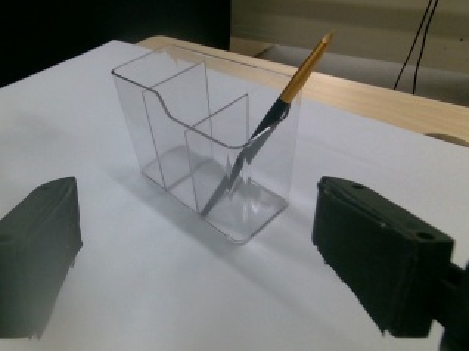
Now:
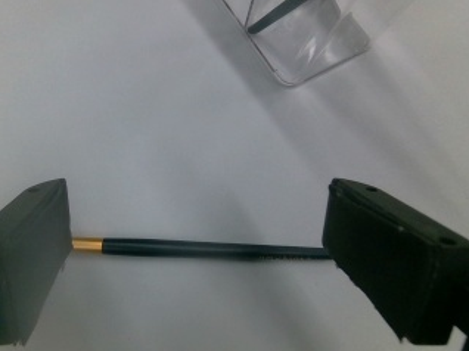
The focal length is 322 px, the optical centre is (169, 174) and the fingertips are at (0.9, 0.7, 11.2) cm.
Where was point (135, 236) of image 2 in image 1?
out of view
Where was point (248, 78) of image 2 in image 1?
[210, 246]
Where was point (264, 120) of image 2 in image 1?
[231, 272]
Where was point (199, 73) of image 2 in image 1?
[173, 251]
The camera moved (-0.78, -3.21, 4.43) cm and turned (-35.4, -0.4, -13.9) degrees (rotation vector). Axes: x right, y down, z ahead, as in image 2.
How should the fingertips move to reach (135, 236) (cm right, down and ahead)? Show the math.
In image 1: out of view, so can't triangulate
Depth: about 15.4 cm
Right of the camera = (x - centre x) * depth / focal length = (135 - 169) * 15.4 / 322 = -1.6 cm
Down from the camera = (y - centre y) * depth / focal length = (236 - 174) * 15.4 / 322 = 3.0 cm
Offset = (right, down, depth) - fingertips = (-1.6, 3.0, 15.4) - (0.9, 0.7, 11.2) = (-2.5, 2.3, 4.2) cm
Between the fingers? no
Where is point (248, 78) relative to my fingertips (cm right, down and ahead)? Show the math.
In image 1: (210, 246)
Lens distortion: small
Corrected for the turn = (210, 246) rotated by (35.4, 0.4, 13.9) degrees = (221, 50)
Shift in y = 50 - 78 = -28 px
Pixels from centre = 50 - 174 = -124 px
Depth = (focal length * move down - pixels from centre * move ahead) / shift = (322 * (-3.21) - (-124) * 4.43) / (-28) = (-1033.62 - (-549.32)) / (-28) = -484.3 / (-28) = 17.3 cm
Right of the camera = (x - centre x) * depth / focal length = (248 - 169) * 17.3 / 322 = 4.2 cm
Down from the camera = (y - centre y) * depth / focal length = (78 - 174) * 17.3 / 322 = -5.2 cm
Offset = (right, down, depth) - fingertips = (4.2, -5.2, 17.3) - (0.9, 0.7, 11.2) = (3.3, -5.9, 6.1) cm
Between the fingers? no
